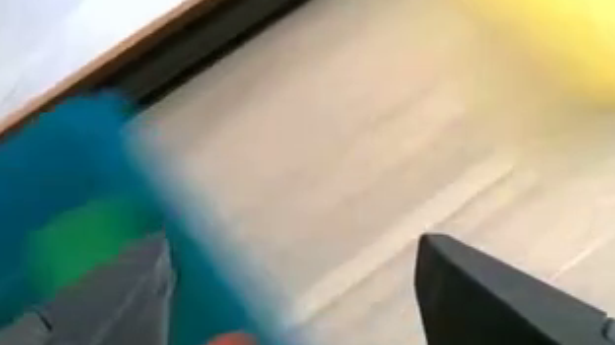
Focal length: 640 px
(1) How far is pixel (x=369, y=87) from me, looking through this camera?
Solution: approximately 26.0 cm
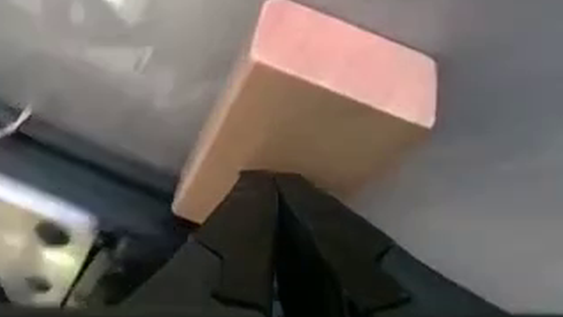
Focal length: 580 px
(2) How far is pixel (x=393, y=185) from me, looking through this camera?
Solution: approximately 13.3 cm
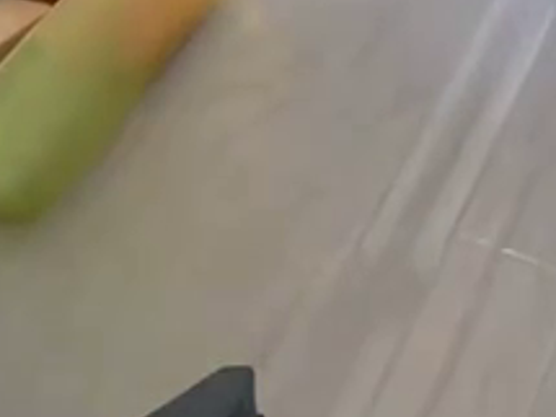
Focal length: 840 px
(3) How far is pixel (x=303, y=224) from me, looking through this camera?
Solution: approximately 29.8 cm
